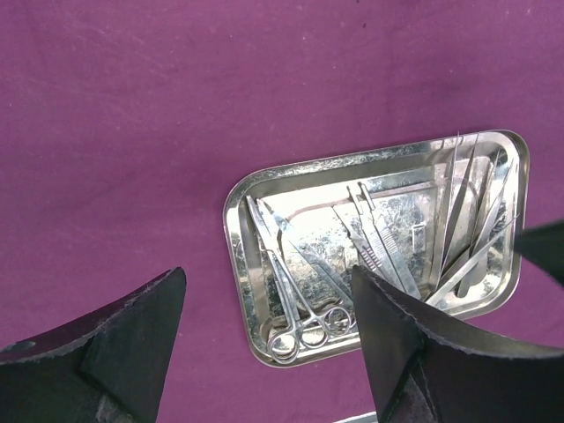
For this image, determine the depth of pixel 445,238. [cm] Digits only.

28.9

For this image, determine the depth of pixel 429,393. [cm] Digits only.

7.3

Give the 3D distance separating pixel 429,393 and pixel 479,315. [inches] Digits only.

11.4

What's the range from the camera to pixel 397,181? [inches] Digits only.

10.4

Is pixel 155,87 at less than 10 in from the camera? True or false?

True.

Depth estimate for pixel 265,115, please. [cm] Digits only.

23.1

